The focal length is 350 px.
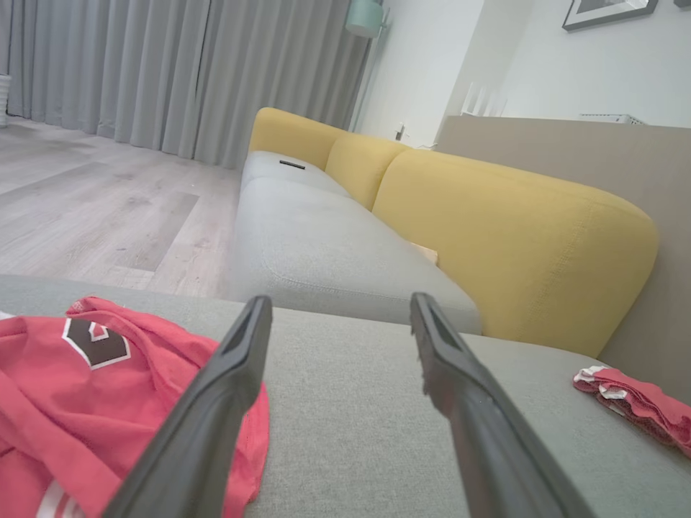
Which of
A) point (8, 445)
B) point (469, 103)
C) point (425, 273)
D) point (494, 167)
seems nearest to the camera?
point (8, 445)

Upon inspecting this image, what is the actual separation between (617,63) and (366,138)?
128.3 cm

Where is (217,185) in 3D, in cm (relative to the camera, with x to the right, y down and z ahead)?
(-100.0, -57.8, 276.3)

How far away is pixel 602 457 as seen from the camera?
14.05 inches

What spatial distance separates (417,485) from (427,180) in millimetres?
1206

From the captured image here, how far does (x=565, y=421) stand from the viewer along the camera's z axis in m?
0.400

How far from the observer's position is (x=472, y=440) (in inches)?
2.53

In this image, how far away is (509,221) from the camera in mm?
897

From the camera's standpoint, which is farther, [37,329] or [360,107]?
[360,107]

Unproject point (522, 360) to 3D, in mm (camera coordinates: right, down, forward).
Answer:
(272, 156, 536)

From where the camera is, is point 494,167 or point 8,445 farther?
point 494,167

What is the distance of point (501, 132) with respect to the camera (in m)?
1.485

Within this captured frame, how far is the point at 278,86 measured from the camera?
347.7cm

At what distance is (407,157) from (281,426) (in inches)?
58.90

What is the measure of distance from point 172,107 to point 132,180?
148.1 centimetres

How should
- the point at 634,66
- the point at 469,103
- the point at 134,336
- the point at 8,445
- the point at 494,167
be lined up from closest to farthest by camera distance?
1. the point at 8,445
2. the point at 134,336
3. the point at 494,167
4. the point at 634,66
5. the point at 469,103

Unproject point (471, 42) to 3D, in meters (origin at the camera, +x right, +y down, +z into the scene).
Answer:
(0.648, -1.110, 1.835)

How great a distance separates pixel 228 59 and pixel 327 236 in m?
3.157

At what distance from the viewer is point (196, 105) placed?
335.0 cm

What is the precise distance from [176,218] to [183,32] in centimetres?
231.5

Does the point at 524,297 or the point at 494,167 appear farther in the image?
the point at 494,167

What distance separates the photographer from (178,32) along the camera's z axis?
10.205 feet

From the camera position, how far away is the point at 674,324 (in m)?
0.777
